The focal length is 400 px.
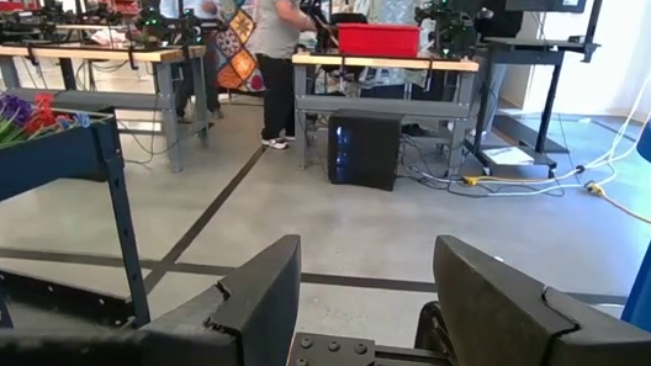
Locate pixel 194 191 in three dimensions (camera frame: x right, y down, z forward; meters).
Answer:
(-0.869, 0.057, 2.656)

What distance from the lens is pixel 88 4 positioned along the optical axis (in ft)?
10.567

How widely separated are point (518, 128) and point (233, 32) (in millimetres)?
3664

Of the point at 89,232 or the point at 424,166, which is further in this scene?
the point at 424,166

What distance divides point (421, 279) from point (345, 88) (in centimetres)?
162.7

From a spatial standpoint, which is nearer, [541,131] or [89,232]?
[89,232]

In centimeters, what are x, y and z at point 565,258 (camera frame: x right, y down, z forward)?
(122.7, 38.5, 199.8)

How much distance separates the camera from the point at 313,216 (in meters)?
2.378

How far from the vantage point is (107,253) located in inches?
77.65

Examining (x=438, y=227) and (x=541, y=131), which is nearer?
(x=438, y=227)

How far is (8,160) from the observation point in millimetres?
759

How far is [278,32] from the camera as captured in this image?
299.0cm

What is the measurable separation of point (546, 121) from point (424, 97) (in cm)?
104.5

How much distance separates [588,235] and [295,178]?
6.196ft

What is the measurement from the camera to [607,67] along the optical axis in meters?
4.188

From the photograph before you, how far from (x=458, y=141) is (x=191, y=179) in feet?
6.431

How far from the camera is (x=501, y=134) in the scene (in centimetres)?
368.1

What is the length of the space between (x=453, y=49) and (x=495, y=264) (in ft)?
10.551

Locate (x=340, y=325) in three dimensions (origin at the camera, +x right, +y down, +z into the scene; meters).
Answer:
(0.060, 0.553, 1.535)

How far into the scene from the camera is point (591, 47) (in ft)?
8.404

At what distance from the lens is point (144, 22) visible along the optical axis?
2865mm
